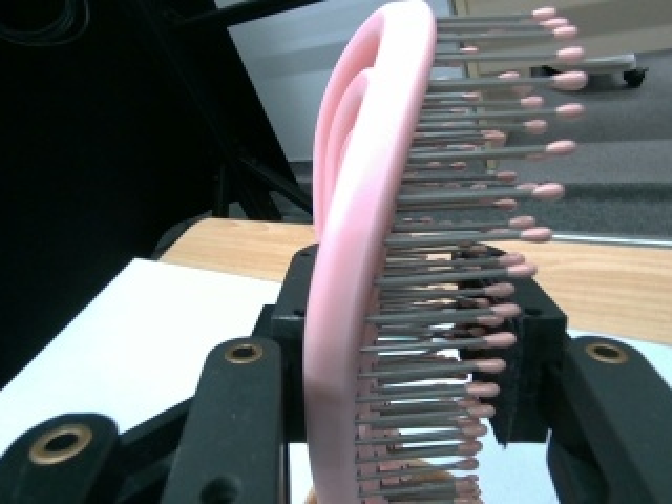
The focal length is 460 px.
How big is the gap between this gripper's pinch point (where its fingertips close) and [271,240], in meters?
0.396

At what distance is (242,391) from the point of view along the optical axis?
0.210 ft

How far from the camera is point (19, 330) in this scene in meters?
1.217

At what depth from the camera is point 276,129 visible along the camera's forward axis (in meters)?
1.609

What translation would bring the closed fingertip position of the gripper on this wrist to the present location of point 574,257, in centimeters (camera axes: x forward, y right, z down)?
(22.2, 16.5, -0.2)

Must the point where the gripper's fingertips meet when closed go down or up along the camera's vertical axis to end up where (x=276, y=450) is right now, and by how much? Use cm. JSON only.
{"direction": "down", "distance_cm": 1.7}

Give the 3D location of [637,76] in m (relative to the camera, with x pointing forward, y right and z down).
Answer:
(1.474, 1.016, -0.592)

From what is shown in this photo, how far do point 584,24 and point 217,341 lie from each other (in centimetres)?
115.8

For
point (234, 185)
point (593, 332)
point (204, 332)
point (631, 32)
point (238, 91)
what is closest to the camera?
point (593, 332)

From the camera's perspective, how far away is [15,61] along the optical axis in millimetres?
1152

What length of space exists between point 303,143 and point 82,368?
128.6 centimetres

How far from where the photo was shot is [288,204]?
1695mm

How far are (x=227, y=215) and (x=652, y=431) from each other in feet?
5.178

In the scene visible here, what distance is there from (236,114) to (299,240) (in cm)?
112.5

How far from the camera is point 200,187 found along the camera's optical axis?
1707 millimetres

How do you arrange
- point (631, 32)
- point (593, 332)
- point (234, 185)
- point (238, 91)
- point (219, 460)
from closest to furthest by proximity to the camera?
point (219, 460)
point (593, 332)
point (631, 32)
point (238, 91)
point (234, 185)

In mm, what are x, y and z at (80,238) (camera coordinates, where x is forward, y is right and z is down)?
(1344, -730, -39)

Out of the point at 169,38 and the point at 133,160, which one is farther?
the point at 133,160

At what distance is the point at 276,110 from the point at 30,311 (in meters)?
0.930

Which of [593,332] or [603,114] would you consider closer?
[593,332]

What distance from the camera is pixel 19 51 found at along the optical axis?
115.9cm

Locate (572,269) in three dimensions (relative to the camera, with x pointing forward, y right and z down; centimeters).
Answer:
(32.6, 17.4, 1.3)

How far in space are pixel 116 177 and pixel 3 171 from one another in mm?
306

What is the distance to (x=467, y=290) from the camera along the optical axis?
0.081 metres

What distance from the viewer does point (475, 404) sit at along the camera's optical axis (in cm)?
8.0

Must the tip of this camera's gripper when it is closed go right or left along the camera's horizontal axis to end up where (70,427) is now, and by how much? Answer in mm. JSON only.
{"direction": "left", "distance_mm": 49}
